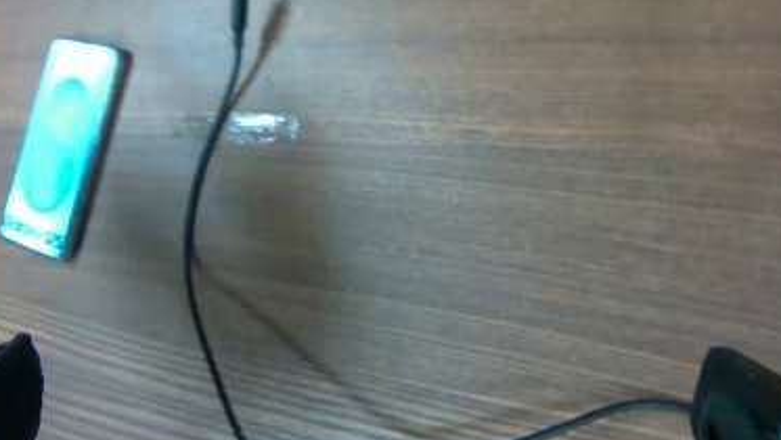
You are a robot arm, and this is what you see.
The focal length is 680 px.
The Euclidean distance from the gripper fingertips to the phone @ x=78, y=93 is 41.5 centimetres.
